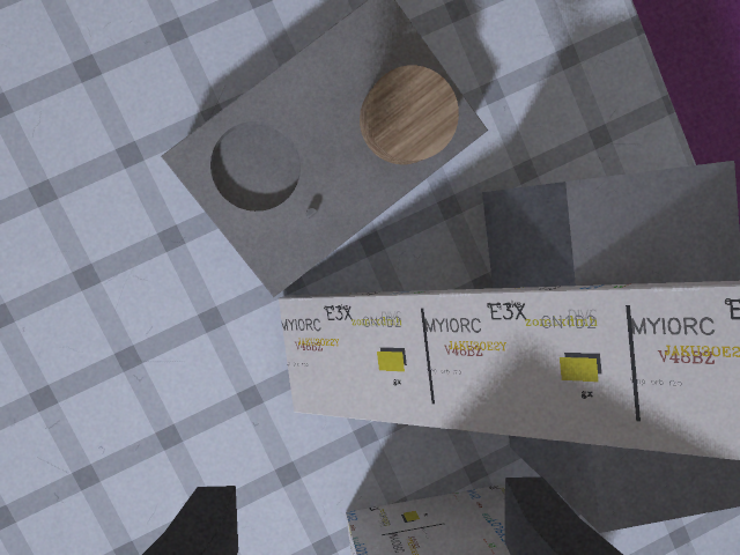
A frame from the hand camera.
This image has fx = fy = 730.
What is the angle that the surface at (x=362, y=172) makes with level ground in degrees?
0 deg
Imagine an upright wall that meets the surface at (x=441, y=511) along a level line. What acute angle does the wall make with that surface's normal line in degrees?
90 deg
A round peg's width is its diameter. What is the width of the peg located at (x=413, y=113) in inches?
1.5 inches
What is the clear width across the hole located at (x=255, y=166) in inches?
1.5 inches
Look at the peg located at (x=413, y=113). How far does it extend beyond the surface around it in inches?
0.9 inches
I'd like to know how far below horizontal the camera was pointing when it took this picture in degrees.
81 deg
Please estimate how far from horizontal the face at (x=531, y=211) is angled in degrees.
90 deg
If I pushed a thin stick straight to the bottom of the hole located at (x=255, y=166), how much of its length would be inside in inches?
0.4 inches
